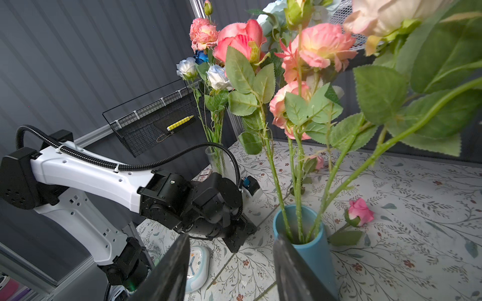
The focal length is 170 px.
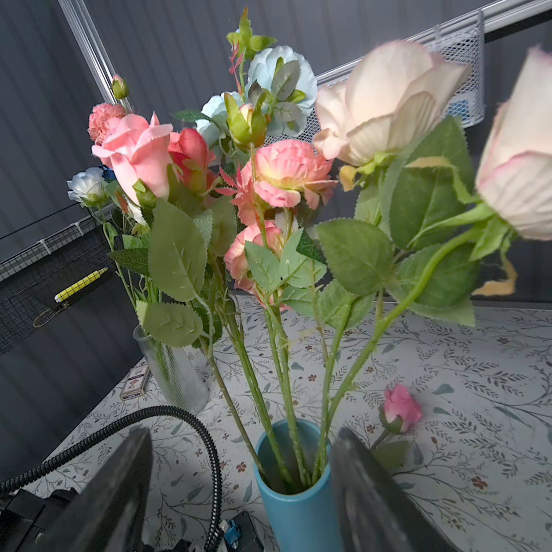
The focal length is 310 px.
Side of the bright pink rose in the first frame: right.
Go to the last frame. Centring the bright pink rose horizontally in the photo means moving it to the right.
